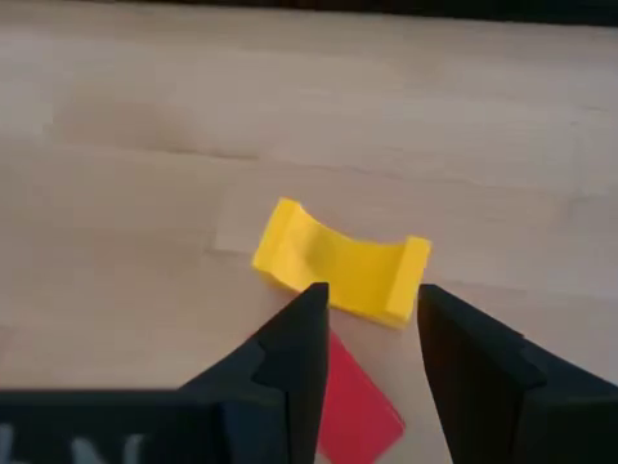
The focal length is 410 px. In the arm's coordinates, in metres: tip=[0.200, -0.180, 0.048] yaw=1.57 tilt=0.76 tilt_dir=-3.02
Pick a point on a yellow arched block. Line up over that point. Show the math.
Yellow arched block: pixel (341, 270)
Spot straight below the gripper: (385, 334)
Gap right in the picture: about -0.017 m
Gap up in the picture: about 0.025 m
Picture right, in the arm's axes = (cos(yaw), sin(yaw)) = (cos(1.57), sin(1.57)) = (0.001, 1.000)
Picture up, in the arm's axes = (-sin(yaw), cos(yaw)) = (-1.000, 0.001)
Move = gap right * picture right + gap up * picture up = -0.017 * (0.001, 1.000) + 0.025 * (-1.000, 0.001) = (-0.025, -0.017) m
Goal = tip + move = (0.200, -0.180) + (-0.025, -0.017) = (0.175, -0.197) m
Length of the move = sqrt((-0.025)^2 + (-0.017)^2) = 0.030 m
Lined up already (within 0.02 m)? 0.030 >= 0.02, so no
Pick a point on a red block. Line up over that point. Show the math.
Red block: pixel (354, 395)
Spot straight below the gripper: (385, 334)
Gap right in the picture: about -0.012 m
Gap up in the picture: about -0.023 m
Picture right, in the arm's axes = (cos(yaw), sin(yaw)) = (cos(1.57), sin(1.57)) = (0.001, 1.000)
Picture up, in the arm's axes = (-sin(yaw), cos(yaw)) = (-1.000, 0.001)
Move = gap right * picture right + gap up * picture up = -0.012 * (0.001, 1.000) + (-0.023) * (-1.000, 0.001) = (0.023, -0.012) m
Goal = tip + move = (0.200, -0.180) + (0.023, -0.012) = (0.223, -0.192) m
Length of the move = sqrt(0.023^2 + (-0.012)^2) = 0.026 m
Lined up already (within 0.02 m)? 0.026 >= 0.02, so no
